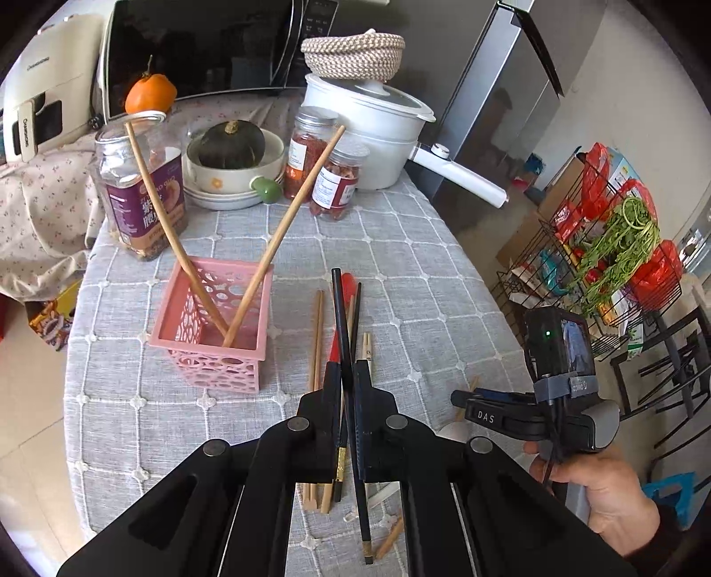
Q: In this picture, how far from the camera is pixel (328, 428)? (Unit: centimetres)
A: 8.1 cm
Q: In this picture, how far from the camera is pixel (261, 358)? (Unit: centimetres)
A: 15.9 cm
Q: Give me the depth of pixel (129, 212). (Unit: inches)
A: 8.3 in
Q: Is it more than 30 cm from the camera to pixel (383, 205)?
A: Yep
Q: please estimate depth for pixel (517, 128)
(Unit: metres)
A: 0.643 m
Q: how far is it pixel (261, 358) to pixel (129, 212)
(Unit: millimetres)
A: 229 mm
